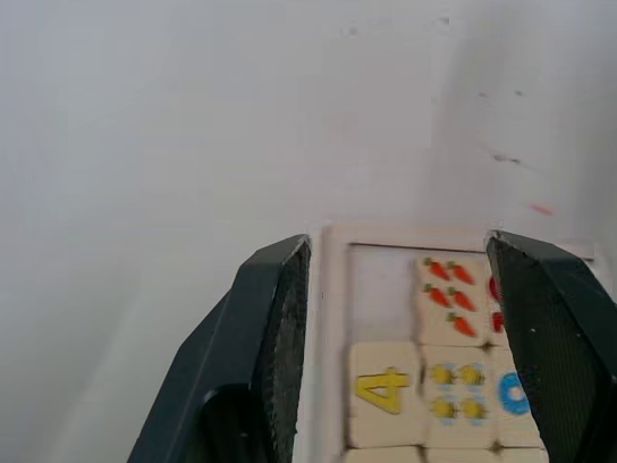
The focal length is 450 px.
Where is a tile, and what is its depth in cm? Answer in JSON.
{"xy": [387, 412], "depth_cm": 16.2}
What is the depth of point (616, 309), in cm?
6.5
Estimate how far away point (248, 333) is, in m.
0.063
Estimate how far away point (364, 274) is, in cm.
18.2
